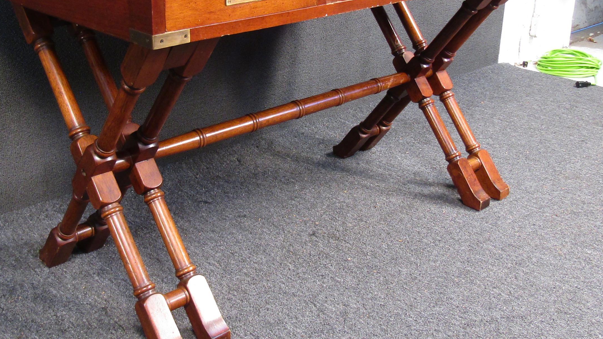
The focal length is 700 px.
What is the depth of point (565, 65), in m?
3.162
